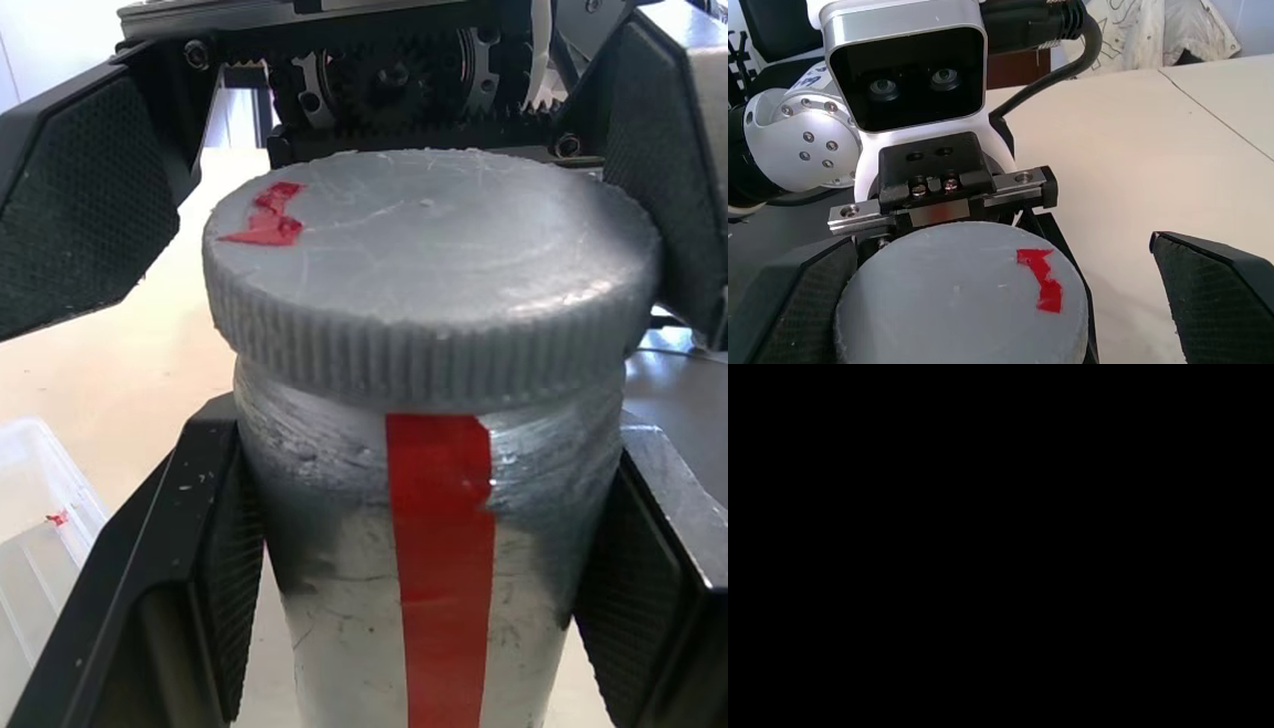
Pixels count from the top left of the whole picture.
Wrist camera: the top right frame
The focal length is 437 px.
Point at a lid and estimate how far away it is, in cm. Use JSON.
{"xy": [959, 330], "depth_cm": 7.6}
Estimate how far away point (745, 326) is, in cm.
6.0
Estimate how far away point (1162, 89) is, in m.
0.57
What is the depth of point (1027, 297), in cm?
8.0
